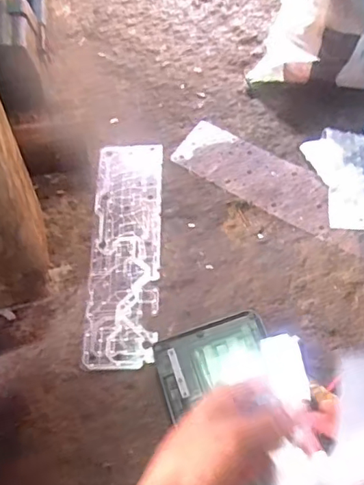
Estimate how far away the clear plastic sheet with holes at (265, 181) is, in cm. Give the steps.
Edges: (172, 152), (360, 246)
Real span ≈ 38.1 cm
Apparent span = √((360 - 172)² + (246 - 152)²) = 210 px
Focal length ≈ 540 px
Distance = focal length · real span / apparent span = 540 · 38.1 / 210 = 98.0 cm
